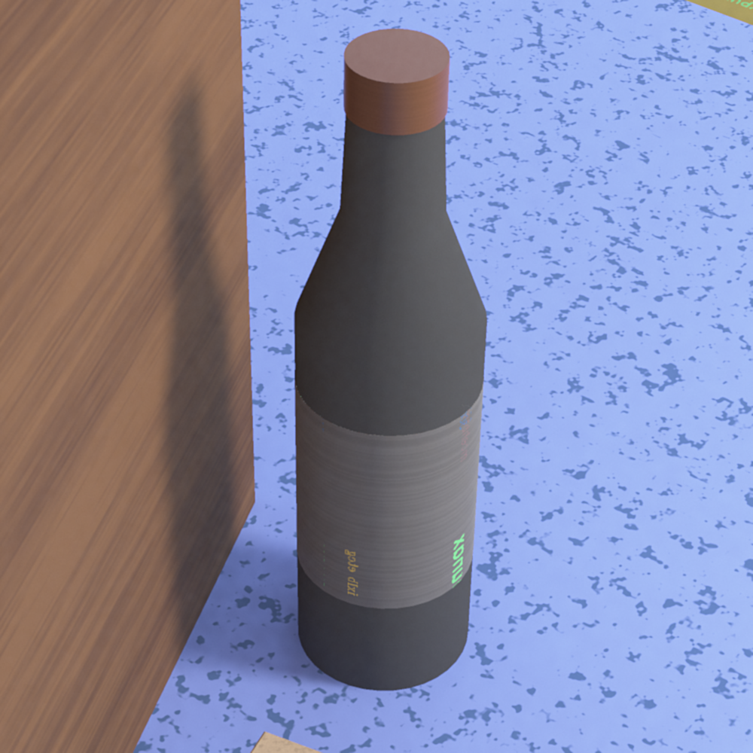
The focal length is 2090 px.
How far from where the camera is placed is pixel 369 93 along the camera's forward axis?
0.581m

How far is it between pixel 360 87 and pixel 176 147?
65mm

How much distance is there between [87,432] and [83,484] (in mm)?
16

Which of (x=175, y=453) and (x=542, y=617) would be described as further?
(x=542, y=617)

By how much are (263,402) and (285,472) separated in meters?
0.043

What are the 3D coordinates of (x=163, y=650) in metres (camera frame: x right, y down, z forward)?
(-0.072, 0.092, 0.701)

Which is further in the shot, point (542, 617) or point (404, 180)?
point (542, 617)

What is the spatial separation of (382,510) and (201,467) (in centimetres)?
7.7

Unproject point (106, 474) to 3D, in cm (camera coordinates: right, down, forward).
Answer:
(-7.9, 2.9, 60.9)

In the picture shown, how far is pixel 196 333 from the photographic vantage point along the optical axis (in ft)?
2.198

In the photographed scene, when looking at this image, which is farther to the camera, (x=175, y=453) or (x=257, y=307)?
(x=257, y=307)

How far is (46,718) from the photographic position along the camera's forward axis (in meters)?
0.598

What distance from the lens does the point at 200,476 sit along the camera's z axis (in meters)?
0.706

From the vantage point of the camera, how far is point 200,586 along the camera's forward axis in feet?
2.401

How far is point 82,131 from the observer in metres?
0.539

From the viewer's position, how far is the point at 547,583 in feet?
2.469

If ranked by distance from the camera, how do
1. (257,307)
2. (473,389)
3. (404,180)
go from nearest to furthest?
1. (404,180)
2. (473,389)
3. (257,307)

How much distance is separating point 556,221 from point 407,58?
350mm

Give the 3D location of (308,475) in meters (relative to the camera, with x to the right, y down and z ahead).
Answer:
(-0.022, 0.032, 0.668)

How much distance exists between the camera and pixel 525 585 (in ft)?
2.466

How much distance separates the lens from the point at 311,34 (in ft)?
3.452

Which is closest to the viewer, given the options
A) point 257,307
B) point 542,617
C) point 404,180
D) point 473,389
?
point 404,180

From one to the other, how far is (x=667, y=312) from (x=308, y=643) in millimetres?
247
